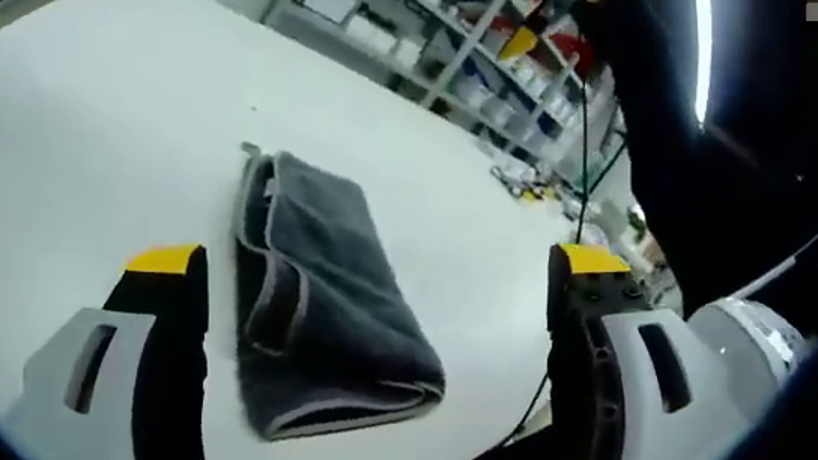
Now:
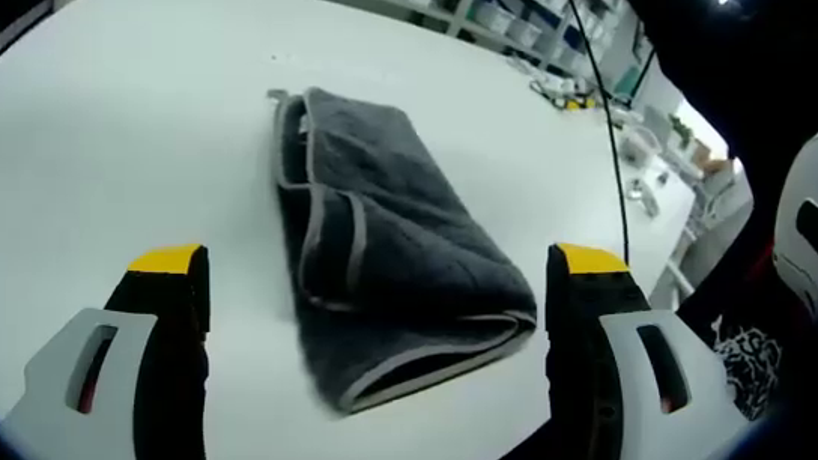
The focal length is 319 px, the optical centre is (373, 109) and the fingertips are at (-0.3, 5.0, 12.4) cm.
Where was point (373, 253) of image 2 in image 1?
[312, 319]
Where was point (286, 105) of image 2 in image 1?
[256, 164]
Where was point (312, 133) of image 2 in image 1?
[275, 197]
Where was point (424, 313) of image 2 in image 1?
[348, 372]
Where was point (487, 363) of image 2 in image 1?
[396, 420]
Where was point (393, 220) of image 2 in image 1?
[332, 296]
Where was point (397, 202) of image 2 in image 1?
[340, 276]
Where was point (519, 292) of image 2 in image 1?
[431, 369]
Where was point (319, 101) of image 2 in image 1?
[287, 166]
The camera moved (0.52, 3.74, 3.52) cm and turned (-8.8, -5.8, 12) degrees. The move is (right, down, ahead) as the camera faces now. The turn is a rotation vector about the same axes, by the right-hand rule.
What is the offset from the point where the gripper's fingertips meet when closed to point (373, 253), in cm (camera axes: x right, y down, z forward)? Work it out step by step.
Same point in image 1: (312, 319)
Lens distortion: too large to triangulate
Depth by eye ~ 17.1 cm
Right of the camera ~ 0.0 cm
Down from the camera ~ 8.3 cm
From the fingertips = (right, down, depth) - fingertips = (0.0, 8.3, 17.1) - (-0.3, 5.0, 12.4) = (0.3, 3.3, 4.7) cm
Would closing now pinch that exact spot? no
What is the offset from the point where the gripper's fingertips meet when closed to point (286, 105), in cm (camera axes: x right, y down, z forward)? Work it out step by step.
Same point in image 1: (256, 164)
Lens distortion: too large to triangulate
Depth by eye ~ 36.5 cm
Right of the camera ~ -10.2 cm
Down from the camera ~ -0.5 cm
From the fingertips = (right, down, depth) - fingertips = (-10.2, -0.5, 36.5) - (-0.3, 5.0, 12.4) = (-9.9, -5.5, 24.1) cm
Would closing now pinch that exact spot? no
